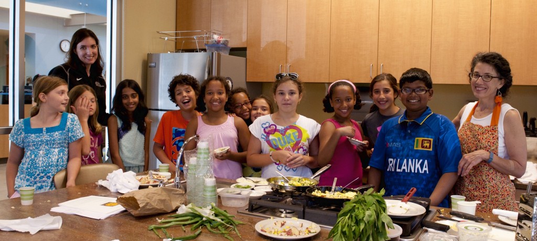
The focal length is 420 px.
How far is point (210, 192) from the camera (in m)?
1.591
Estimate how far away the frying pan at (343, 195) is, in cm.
151.6
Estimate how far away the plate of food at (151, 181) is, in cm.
206.2
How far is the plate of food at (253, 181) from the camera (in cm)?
205.3
